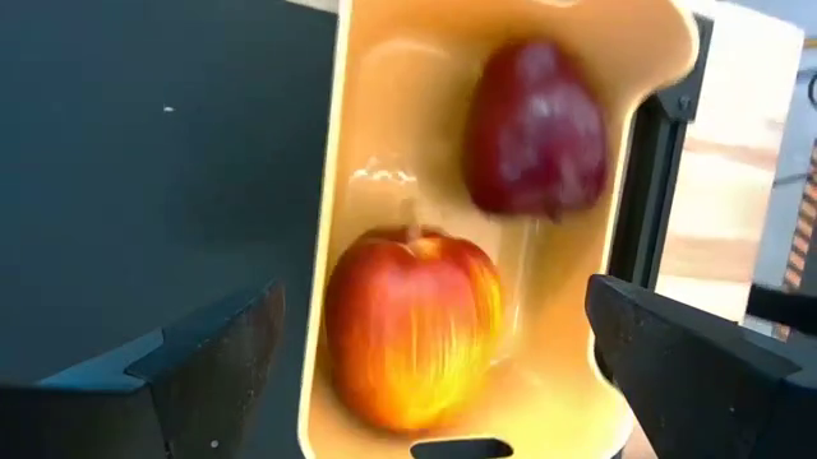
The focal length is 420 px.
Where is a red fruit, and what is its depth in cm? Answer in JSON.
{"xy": [534, 158], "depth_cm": 18.6}
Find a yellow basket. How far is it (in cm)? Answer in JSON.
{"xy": [415, 43], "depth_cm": 22.0}
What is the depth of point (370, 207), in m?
0.22
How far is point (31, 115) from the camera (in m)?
0.19
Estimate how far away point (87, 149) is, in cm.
20.0
